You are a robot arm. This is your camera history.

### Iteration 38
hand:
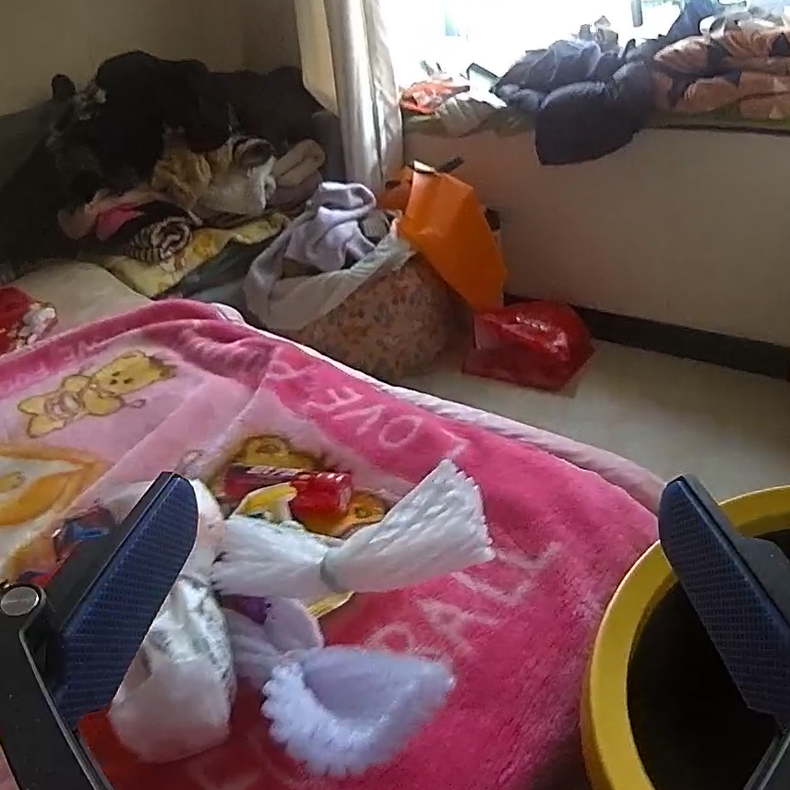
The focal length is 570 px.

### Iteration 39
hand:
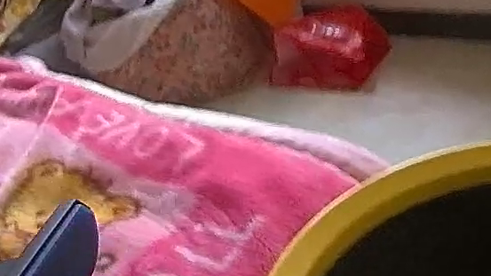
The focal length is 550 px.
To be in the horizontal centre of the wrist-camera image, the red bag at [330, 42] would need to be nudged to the left.
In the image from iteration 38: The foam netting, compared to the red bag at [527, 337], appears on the left side in the image.
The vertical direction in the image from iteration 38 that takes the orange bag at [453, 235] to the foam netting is down.
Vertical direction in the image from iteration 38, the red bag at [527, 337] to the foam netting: down.
